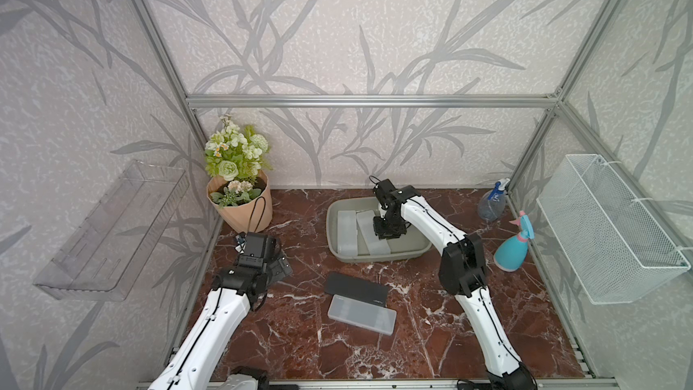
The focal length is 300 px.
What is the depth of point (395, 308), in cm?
91.2
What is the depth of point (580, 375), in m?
0.797
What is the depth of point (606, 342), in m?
0.809
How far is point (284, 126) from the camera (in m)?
1.057
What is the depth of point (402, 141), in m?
1.115
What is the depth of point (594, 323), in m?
0.851
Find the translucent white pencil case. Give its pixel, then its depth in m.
(346, 232), 1.066 m
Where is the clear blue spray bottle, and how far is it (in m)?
(492, 201), 1.064 m
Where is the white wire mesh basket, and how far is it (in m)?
(606, 248), 0.788 m
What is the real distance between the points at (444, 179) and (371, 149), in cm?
35.1
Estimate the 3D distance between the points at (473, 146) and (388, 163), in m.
0.322
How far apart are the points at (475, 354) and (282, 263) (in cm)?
58.7
